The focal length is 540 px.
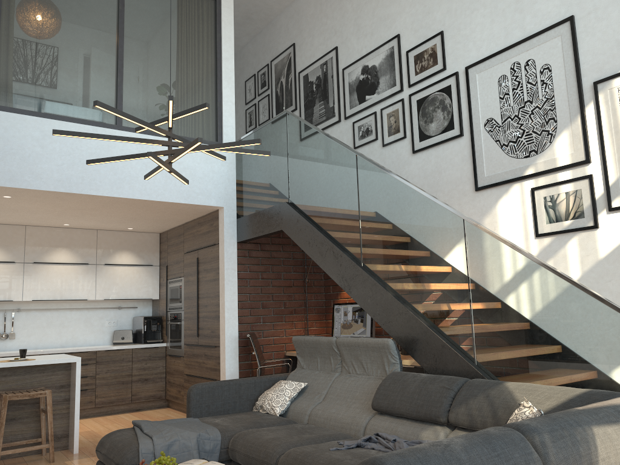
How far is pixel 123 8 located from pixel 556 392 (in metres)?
5.46

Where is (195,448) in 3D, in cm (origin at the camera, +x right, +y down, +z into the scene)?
(-73, 138, 343)

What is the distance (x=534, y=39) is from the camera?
446 centimetres

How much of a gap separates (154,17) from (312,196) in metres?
2.86

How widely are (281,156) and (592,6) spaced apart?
297cm

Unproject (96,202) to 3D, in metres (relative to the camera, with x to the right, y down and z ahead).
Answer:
(-2.23, -0.31, 5.60)

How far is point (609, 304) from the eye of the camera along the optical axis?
2736mm

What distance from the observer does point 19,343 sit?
681 centimetres

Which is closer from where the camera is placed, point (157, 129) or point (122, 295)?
point (157, 129)

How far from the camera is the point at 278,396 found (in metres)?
4.27

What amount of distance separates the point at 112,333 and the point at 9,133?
3453 millimetres

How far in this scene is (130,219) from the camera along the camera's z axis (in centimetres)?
661

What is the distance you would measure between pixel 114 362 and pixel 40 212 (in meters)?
2.14

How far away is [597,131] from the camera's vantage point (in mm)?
4003

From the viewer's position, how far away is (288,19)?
25.5 ft

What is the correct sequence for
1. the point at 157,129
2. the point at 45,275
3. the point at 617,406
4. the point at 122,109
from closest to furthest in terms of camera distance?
the point at 617,406 → the point at 157,129 → the point at 122,109 → the point at 45,275

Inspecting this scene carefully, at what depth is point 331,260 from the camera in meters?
4.62

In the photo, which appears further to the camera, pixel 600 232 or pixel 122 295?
pixel 122 295

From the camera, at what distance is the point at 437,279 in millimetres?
3689

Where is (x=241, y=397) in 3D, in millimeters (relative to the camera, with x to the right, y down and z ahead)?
(-563, 1363, 4437)

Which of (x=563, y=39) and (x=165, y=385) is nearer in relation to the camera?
(x=563, y=39)

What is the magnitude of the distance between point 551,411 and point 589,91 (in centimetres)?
261

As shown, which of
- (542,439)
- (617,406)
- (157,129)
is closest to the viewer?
(542,439)
